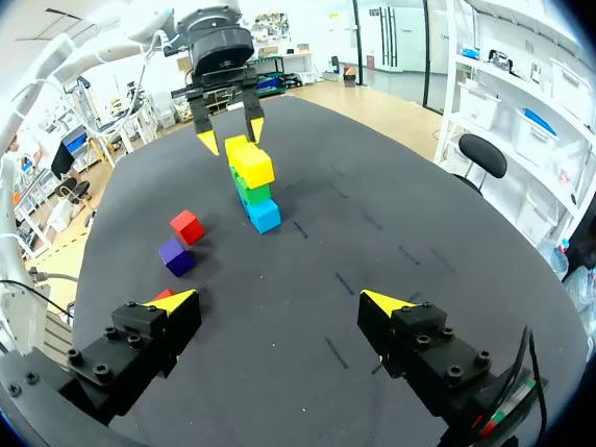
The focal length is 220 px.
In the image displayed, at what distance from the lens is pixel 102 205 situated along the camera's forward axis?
36.6 centimetres

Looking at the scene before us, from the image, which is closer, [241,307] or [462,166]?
[241,307]

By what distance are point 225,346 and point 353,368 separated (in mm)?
119

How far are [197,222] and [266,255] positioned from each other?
10.3cm

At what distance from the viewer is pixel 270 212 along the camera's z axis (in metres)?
0.261

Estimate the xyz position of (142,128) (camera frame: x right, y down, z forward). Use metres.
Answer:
(-1.892, -1.154, 2.011)

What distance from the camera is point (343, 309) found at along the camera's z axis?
0.197m

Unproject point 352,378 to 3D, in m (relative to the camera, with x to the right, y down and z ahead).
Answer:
(0.048, 0.132, 0.150)

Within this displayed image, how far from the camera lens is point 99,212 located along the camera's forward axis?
35.0 centimetres

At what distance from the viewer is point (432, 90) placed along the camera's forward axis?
2.430 meters

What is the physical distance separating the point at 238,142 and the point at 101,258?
11.96 inches

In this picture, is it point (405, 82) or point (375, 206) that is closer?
point (375, 206)

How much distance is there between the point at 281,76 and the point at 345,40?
170.6 cm

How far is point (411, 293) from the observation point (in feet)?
0.653

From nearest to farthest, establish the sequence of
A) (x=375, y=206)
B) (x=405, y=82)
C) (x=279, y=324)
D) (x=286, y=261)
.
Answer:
(x=279, y=324), (x=286, y=261), (x=375, y=206), (x=405, y=82)

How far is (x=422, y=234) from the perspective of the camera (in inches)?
9.76

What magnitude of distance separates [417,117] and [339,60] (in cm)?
271.3

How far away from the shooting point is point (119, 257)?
0.849 ft

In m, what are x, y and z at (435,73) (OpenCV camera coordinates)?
(2.091, -2.201, 2.230)

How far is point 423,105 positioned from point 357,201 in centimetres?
358.2

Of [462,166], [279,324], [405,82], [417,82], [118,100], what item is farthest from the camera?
[405,82]

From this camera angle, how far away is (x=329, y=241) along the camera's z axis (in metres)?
0.257

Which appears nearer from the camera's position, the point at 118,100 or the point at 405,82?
the point at 118,100
